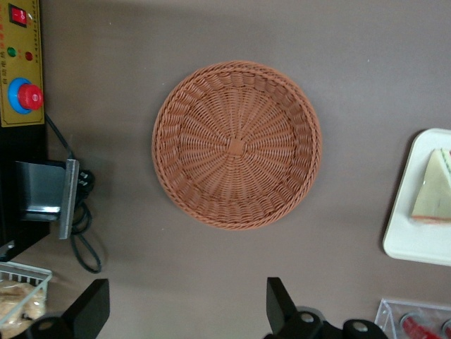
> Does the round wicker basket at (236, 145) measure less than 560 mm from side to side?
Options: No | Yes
Yes
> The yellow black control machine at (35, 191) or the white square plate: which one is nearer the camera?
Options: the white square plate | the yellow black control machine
the yellow black control machine
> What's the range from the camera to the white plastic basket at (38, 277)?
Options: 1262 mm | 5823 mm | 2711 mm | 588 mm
588 mm
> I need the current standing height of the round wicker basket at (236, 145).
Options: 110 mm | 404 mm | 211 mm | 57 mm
57 mm
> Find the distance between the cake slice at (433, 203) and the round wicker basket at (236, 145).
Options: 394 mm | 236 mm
394 mm
